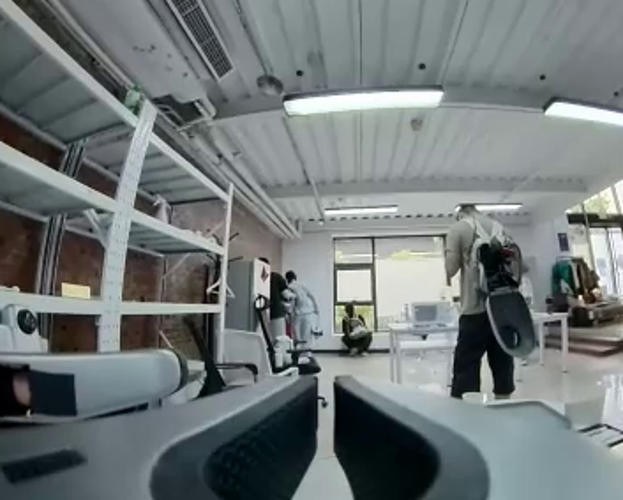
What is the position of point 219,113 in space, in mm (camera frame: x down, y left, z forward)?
(-1317, 902, 2349)

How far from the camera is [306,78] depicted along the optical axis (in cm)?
209.6

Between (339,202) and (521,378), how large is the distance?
399.7cm

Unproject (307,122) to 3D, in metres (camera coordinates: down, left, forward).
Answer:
(-1.386, 0.046, 2.724)

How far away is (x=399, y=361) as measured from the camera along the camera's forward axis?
253.9 cm

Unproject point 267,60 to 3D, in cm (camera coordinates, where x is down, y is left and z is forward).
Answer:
(-151.3, 36.7, 185.1)

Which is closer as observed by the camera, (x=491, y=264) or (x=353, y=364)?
(x=491, y=264)

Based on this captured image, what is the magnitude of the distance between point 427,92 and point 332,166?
202.6cm

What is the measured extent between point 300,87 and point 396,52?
0.896 meters

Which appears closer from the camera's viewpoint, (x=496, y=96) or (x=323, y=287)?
(x=496, y=96)

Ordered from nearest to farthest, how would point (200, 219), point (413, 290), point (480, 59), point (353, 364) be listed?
point (480, 59), point (200, 219), point (353, 364), point (413, 290)

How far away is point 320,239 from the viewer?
5744 millimetres

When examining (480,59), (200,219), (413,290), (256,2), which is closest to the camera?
(256,2)

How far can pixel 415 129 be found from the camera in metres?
2.699

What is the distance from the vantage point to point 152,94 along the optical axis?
5.825 ft

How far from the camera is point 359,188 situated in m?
4.078

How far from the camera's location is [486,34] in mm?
1442

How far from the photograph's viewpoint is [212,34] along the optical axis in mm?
1448

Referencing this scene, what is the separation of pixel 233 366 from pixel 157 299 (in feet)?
3.160

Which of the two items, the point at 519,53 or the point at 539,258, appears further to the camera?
the point at 539,258

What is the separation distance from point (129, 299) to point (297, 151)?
248.7 centimetres

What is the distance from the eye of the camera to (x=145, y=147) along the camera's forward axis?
1199mm

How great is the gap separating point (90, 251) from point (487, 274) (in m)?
2.670
